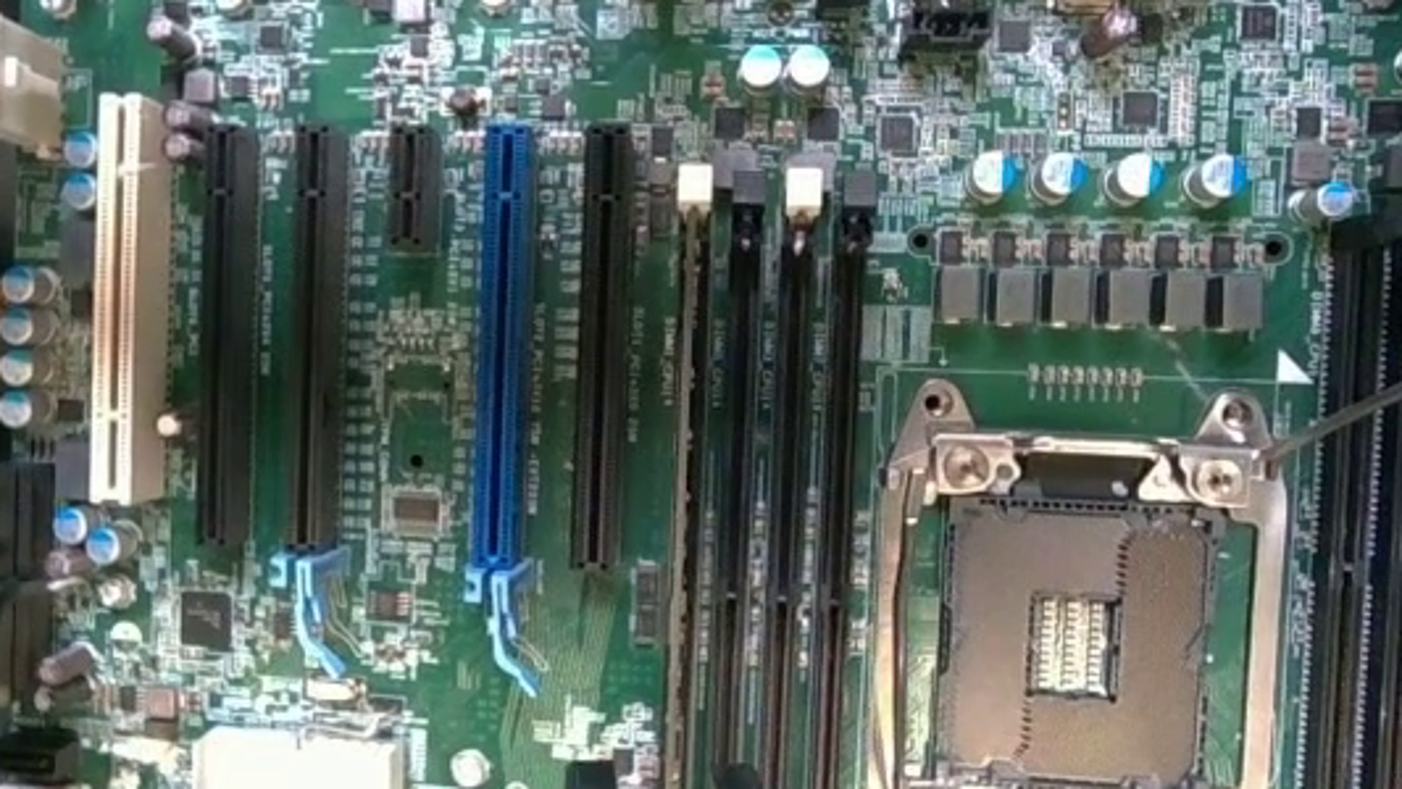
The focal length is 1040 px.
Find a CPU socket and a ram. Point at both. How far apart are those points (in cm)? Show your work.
CPU socket: pixel (1069, 643), depth ≈ 20.5 cm
Ram: pixel (679, 548), depth ≈ 20.1 cm
Difference in the image plane ≈ 8.1 cm
Depth difference = 20.5 - 20.1 = 0.4 cm
Total distance = sqrt(difference in the image plane^2 + depth difference^2) = sqrt(8.1^2 + 0.4^2) = 8.1 cm
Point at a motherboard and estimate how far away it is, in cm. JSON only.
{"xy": [411, 419], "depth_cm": 22.3}
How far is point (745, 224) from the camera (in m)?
0.20
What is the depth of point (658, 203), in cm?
21.5
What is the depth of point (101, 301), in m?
0.22
